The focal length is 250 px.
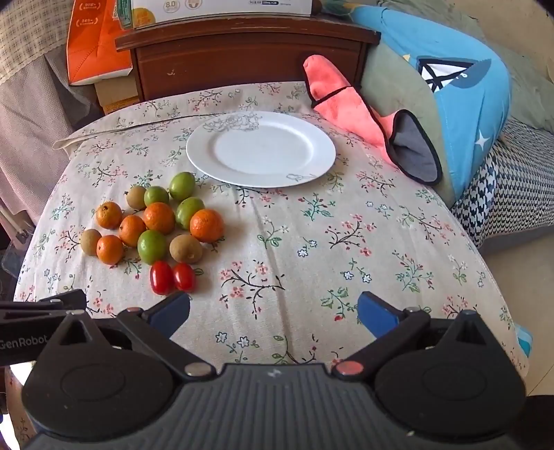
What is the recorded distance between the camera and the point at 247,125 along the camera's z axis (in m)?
0.385

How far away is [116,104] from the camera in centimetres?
49.7

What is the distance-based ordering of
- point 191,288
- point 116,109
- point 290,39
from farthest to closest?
point 116,109 > point 290,39 > point 191,288

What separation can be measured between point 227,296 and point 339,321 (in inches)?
3.83

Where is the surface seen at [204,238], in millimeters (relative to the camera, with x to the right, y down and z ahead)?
(-63, 5, 228)

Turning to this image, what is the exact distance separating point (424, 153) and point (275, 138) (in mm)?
230

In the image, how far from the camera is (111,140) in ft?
1.191

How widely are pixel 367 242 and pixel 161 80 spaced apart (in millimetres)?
443

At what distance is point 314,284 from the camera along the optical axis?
22.4cm

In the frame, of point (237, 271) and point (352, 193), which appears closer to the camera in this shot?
point (237, 271)

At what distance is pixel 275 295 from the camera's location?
21.2 cm

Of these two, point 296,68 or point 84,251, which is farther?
point 296,68

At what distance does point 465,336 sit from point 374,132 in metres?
0.373

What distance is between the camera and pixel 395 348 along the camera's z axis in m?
0.062

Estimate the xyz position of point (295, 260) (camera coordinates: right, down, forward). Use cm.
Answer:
(2.0, 2.6, 23.6)

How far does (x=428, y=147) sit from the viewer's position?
322 millimetres

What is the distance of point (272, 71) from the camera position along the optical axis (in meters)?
0.421

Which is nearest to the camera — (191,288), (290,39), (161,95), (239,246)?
(191,288)

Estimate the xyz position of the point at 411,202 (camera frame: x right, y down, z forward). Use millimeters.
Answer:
(181, -39, 304)

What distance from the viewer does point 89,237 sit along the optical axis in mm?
214

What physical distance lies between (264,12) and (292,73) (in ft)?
0.470

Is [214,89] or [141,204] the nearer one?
[141,204]

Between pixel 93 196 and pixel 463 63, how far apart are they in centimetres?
52.9
